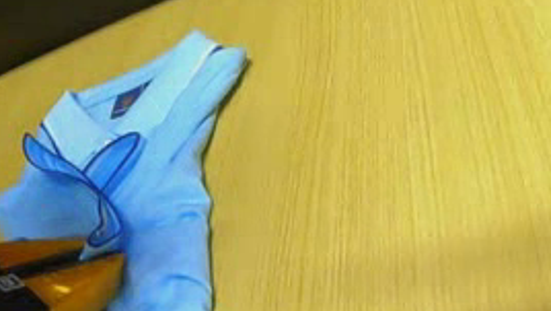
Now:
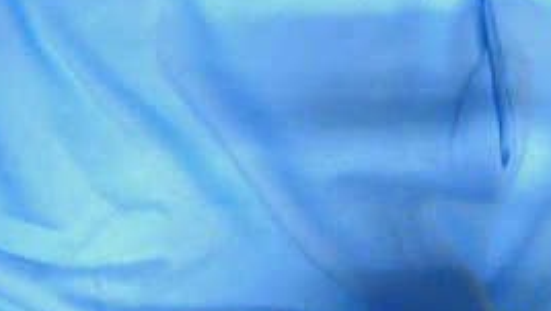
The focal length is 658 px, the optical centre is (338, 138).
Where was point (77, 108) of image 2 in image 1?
out of view
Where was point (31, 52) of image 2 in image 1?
out of view
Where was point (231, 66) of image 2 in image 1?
out of view
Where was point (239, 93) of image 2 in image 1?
out of view
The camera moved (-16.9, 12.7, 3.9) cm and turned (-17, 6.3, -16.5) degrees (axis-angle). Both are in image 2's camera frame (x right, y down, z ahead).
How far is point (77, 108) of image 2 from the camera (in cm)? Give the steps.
In image 1: out of view, so can't triangulate
Depth by eye ≈ 20.6 cm
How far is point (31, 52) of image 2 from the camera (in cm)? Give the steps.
In image 1: out of view, so can't triangulate
Depth by eye ≈ 22.4 cm
